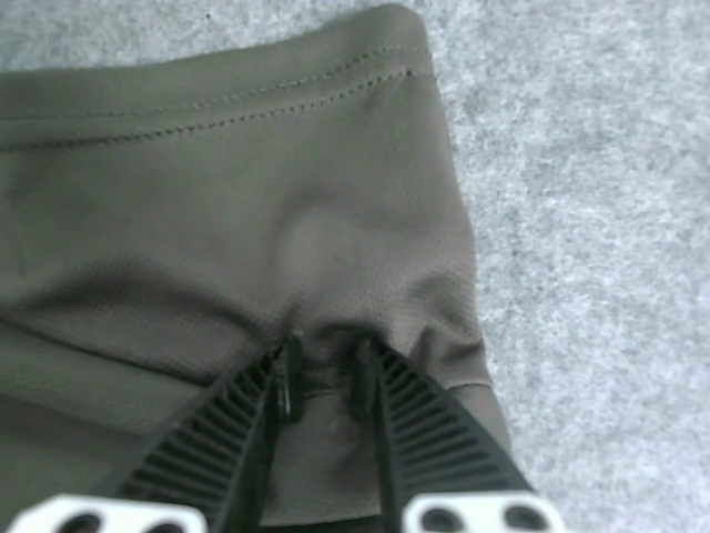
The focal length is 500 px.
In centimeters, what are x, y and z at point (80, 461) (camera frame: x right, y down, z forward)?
(-6.1, 4.6, 11.7)

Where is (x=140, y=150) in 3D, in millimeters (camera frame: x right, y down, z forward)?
(-49, -26, 121)

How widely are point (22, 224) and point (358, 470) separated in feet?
0.322

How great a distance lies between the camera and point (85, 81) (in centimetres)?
12.5

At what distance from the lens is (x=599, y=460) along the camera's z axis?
126mm

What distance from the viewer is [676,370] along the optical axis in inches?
5.00

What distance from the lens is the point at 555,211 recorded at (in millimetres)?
129

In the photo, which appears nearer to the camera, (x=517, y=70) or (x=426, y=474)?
(x=426, y=474)

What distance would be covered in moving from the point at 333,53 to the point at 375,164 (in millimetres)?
30

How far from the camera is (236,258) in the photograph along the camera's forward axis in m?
0.120

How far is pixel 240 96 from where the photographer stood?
12.3 cm

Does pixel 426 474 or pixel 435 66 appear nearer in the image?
pixel 426 474

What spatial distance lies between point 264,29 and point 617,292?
0.112 meters

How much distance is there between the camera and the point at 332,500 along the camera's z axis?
0.116 m

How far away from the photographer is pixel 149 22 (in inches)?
5.17

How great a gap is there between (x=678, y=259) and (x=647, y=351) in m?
0.025

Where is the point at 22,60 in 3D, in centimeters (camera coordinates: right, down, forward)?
(-8.4, -5.2, 13.1)

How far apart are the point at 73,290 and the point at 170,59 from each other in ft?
0.204

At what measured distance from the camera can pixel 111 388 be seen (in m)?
0.117

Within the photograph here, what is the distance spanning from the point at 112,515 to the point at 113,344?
0.055m
